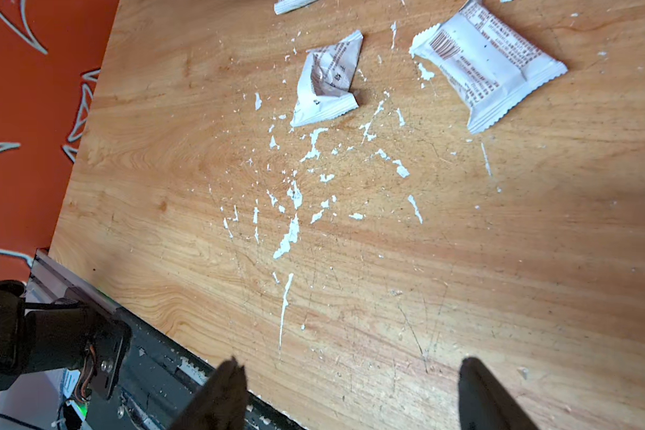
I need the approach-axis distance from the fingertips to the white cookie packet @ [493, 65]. 14.2 cm
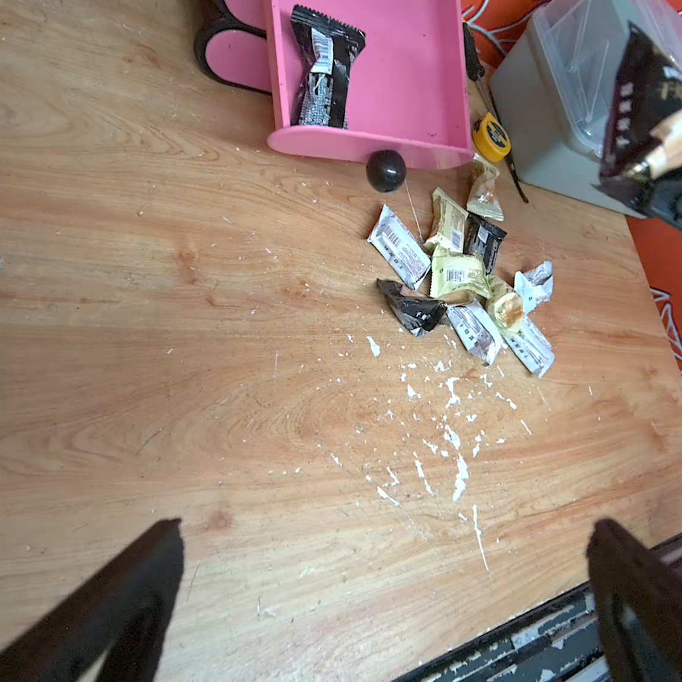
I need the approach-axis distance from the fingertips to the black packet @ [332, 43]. 31.1 cm
